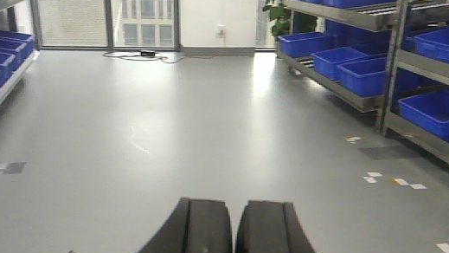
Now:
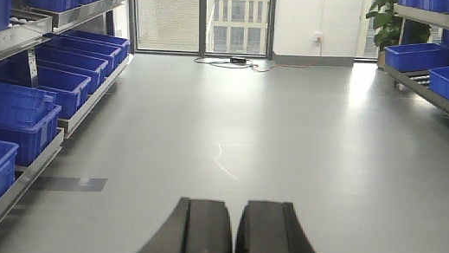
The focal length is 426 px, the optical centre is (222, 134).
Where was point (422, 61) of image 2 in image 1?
[309, 47]
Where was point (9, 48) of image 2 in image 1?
out of view
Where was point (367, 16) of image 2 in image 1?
[263, 10]
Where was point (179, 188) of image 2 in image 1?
[98, 165]
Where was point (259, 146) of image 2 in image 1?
[170, 126]
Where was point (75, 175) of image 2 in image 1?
out of view
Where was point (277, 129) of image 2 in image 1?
[185, 111]
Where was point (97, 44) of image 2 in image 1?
[0, 40]
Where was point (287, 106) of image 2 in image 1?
[195, 91]
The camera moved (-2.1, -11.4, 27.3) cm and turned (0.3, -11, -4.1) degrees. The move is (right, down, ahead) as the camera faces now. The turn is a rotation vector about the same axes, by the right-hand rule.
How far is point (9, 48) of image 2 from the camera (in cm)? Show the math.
Same point in image 1: out of view, so can't triangulate
Estimated depth: about 160.5 cm
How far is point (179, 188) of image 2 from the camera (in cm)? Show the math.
Same point in image 1: (98, 165)
Lens distortion: small
Corrected for the turn = (98, 165) rotated by (-0.3, 11, 4.1) degrees = (181, 160)
Parallax in y = 160 - 188 = -28 px
Pixels from centre = 160 - 134 = 26 px
Depth = (focal length * move down - pixels from centre * move ahead) / parallax = (426 * (-11.4) - 26 * 27.3) / (-28) = (-4856.4 - 709.8) / (-28) = -5566.2 / (-28) = 198.8 cm
